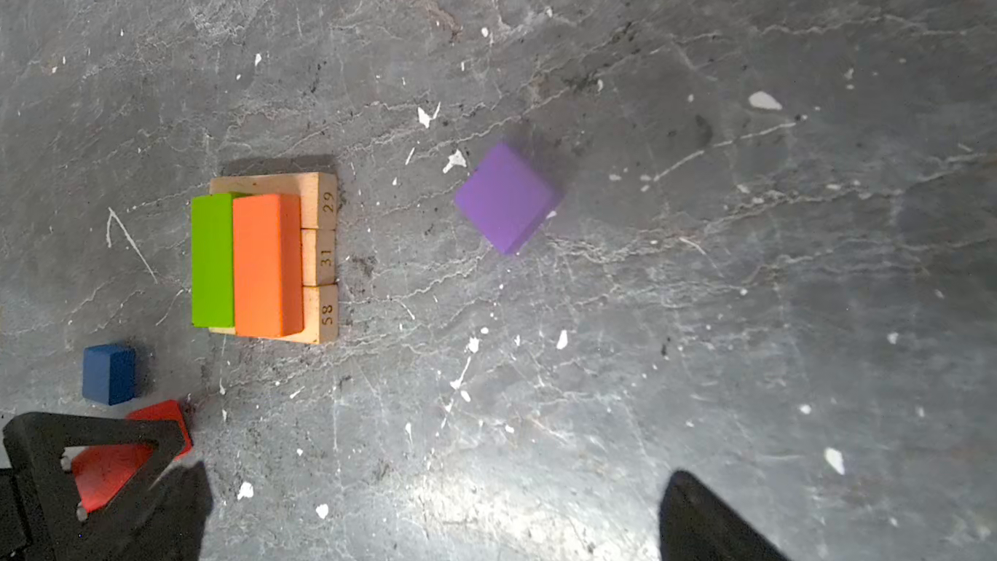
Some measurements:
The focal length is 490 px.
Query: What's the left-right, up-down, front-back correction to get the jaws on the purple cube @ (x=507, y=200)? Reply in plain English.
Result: The hand-frame displacement from the fingertips to the purple cube @ (x=507, y=200) is 3.0 cm right, 0.9 cm up and 10.2 cm forward.
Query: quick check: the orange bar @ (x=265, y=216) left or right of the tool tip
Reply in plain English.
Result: Relative to the gripper, the orange bar @ (x=265, y=216) is on the left.
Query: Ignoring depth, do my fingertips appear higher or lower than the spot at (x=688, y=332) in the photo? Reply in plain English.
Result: The fingertips are lower in the photo.
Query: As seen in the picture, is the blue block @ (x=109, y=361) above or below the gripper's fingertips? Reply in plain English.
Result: The blue block @ (x=109, y=361) appears above the gripper's fingertips in the picture.
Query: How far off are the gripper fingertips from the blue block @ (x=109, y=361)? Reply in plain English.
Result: Distance from the claw tips to the blue block @ (x=109, y=361) is estimated at 28.1 cm.
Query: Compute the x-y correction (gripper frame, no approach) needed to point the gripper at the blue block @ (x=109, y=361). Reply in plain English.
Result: The sideways and vertical offset from the gripper's axis to the blue block @ (x=109, y=361) is 19.2 cm left and 12.1 cm down.
